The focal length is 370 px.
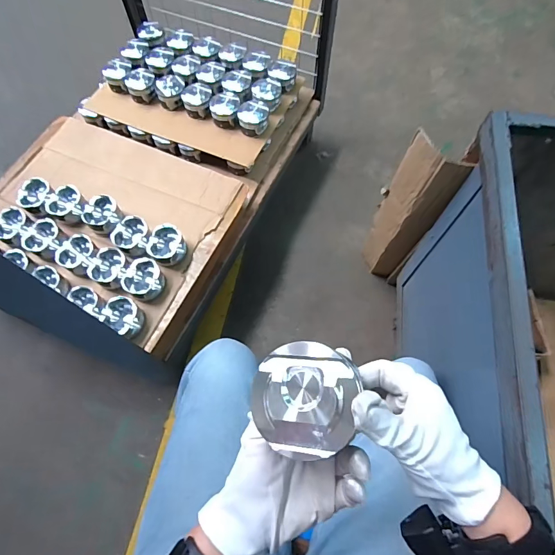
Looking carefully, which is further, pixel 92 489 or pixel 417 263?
pixel 92 489

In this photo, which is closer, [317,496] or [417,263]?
[317,496]

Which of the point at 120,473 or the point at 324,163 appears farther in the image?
the point at 324,163

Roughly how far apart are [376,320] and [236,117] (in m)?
0.705

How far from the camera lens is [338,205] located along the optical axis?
1.278 meters

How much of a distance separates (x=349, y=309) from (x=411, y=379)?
2.692 feet

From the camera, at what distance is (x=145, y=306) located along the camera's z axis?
2.776 feet

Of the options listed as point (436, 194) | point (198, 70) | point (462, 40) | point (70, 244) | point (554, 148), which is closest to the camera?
point (554, 148)

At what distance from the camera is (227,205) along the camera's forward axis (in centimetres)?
96.8

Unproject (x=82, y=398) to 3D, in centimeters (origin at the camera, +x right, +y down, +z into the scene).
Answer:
(-53.2, 33.1, 100.9)

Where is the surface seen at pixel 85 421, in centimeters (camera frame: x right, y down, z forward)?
(-52.6, 39.3, 101.1)

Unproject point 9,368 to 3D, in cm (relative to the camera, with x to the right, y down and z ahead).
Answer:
(-69.8, 23.7, 96.3)

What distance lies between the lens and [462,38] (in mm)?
1593

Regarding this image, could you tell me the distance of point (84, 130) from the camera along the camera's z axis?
42.85 inches

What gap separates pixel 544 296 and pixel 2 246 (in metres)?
1.330

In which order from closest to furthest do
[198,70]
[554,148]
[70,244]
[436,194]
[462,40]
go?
[554,148], [436,194], [70,244], [198,70], [462,40]

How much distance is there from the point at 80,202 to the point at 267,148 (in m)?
0.534

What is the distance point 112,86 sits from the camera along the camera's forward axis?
1.135 metres

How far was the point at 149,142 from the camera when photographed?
3.660ft

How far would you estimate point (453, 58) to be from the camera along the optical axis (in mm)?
1611

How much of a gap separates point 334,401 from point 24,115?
2.179 meters

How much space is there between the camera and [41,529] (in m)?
0.883

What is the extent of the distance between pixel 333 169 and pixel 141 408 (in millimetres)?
986
